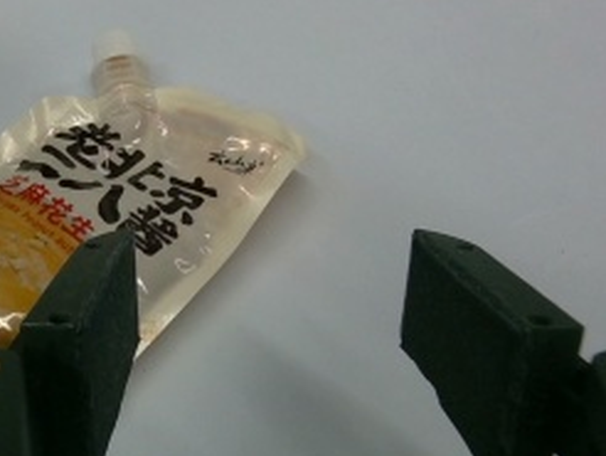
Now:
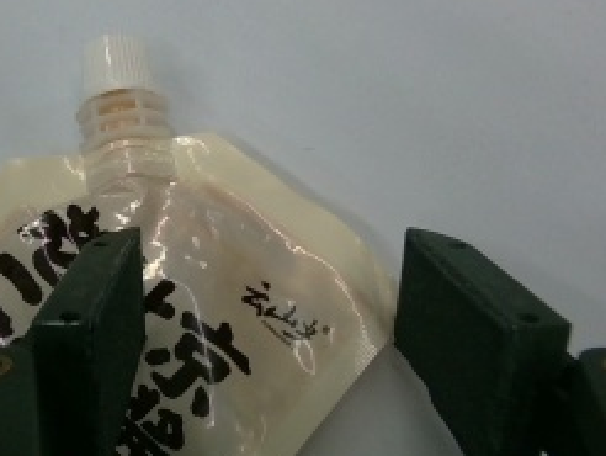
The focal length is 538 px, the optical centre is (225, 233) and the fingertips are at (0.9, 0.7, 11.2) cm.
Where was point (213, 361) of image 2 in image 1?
[192, 198]
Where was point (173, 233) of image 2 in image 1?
[159, 137]
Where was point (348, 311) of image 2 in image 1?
[274, 155]
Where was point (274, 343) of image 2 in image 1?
[231, 176]
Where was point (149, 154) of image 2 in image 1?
[140, 94]
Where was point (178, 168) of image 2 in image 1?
[160, 104]
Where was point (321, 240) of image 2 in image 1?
[255, 130]
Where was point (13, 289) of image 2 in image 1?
[57, 160]
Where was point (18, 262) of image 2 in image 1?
[58, 150]
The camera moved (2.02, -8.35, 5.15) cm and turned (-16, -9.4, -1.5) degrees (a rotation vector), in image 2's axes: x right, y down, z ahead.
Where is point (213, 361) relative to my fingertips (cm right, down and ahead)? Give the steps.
In image 1: (192, 198)
Lens distortion: small
Corrected for the turn = (192, 198) rotated by (16, 9.4, 1.5) degrees = (285, 40)
Parallax in y = 40 − 361 = -321 px
Pixels from centre = 40 − 233 = -193 px
Depth = (focal length × move down − pixels from centre × move ahead) ÷ parallax = (538 × (-8.35) − (-193) × 5.15) ÷ (-321) = (-4492.3 − (-993.95)) ÷ (-321) = -3498.35 ÷ (-321) = 10.9 cm
Right of the camera = (x − centre x) × depth ÷ focal length = (213 − 225) × 10.9 ÷ 538 = -0.2 cm
Down from the camera = (y − centre y) × depth ÷ focal length = (361 − 233) × 10.9 ÷ 538 = 2.6 cm
From the fingertips = (right, down, depth) − fingertips = (-0.2, 2.6, 10.9) − (0.9, 0.7, 11.2) = (-1.1, 1.9, -0.3) cm
Between the fingers? maybe
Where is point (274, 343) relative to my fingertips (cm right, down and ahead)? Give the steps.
In image 1: (231, 176)
Lens distortion: small
Corrected for the turn = (231, 176) rotated by (16, 9.4, 1.5) degrees = (328, 14)
Parallax in y = 14 − 343 = -329 px
Pixels from centre = 14 − 233 = -219 px
Depth = (focal length × move down − pixels from centre × move ahead) ÷ parallax = (538 × (-8.35) − (-219) × 5.15) ÷ (-329) = (-4492.3 − (-1127.85)) ÷ (-329) = -3364.45 ÷ (-329) = 10.2 cm
Right of the camera = (x − centre x) × depth ÷ focal length = (274 − 225) × 10.2 ÷ 538 = 0.9 cm
Down from the camera = (y − centre y) × depth ÷ focal length = (343 − 233) × 10.2 ÷ 538 = 2.1 cm
From the fingertips = (right, down, depth) − fingertips = (0.9, 2.1, 10.2) − (0.9, 0.7, 11.2) = (0.0, 1.4, -1.0) cm
Between the fingers? maybe
